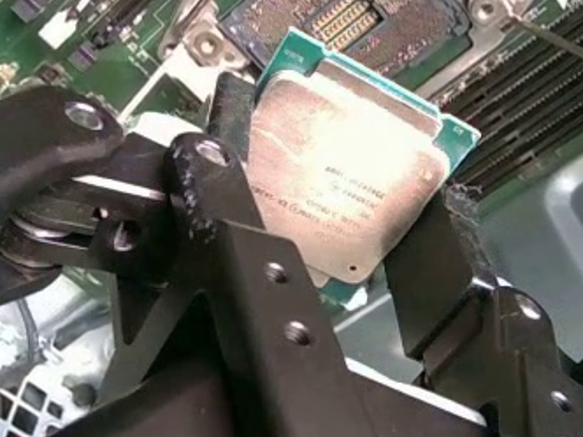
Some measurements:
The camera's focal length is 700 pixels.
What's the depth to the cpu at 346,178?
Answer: 14.3 cm
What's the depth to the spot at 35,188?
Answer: 9.5 cm
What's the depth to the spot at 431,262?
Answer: 13.8 cm
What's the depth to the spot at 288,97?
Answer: 13.8 cm
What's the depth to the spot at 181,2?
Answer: 20.9 cm
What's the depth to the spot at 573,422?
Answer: 9.4 cm
